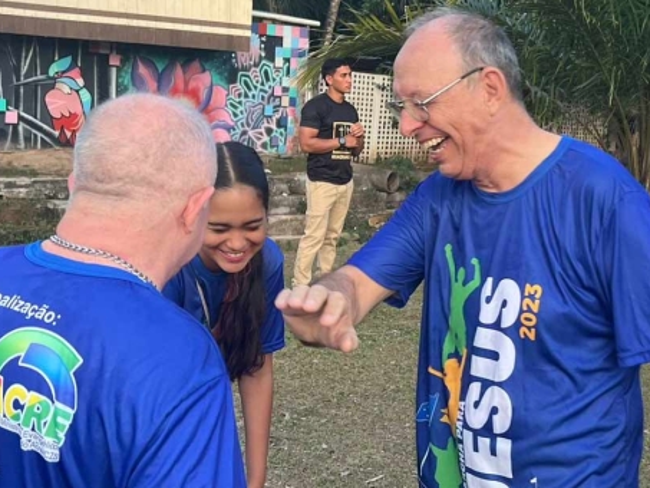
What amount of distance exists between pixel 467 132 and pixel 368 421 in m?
3.08

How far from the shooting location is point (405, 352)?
239 inches

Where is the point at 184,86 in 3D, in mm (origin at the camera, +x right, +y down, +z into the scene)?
(-2532, -2828, 15309)

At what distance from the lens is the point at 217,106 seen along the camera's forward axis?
619 inches

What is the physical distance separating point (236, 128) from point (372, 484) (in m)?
12.4

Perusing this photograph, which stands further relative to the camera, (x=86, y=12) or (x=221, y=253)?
(x=86, y=12)

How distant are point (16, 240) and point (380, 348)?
5.31 metres

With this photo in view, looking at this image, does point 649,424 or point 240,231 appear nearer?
point 240,231

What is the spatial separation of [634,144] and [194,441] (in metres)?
7.68

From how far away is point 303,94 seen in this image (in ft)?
51.4

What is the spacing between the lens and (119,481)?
4.42ft

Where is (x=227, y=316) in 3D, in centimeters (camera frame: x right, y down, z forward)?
(-27, 20, 239)

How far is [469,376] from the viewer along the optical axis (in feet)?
6.69

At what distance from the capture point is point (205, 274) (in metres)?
2.38

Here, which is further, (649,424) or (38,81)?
(38,81)

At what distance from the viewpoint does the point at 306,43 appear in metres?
16.3

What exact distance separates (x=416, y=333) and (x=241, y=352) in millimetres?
4279

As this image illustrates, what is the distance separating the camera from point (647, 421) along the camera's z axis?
4.81 metres

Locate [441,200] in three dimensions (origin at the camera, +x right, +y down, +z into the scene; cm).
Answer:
(30, -11, 221)

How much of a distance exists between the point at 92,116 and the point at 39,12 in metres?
12.8

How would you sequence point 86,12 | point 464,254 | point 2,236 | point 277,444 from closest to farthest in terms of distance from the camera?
1. point 464,254
2. point 277,444
3. point 2,236
4. point 86,12

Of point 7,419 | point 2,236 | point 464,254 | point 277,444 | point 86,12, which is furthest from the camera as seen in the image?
point 86,12

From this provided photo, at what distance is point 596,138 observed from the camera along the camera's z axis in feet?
28.0
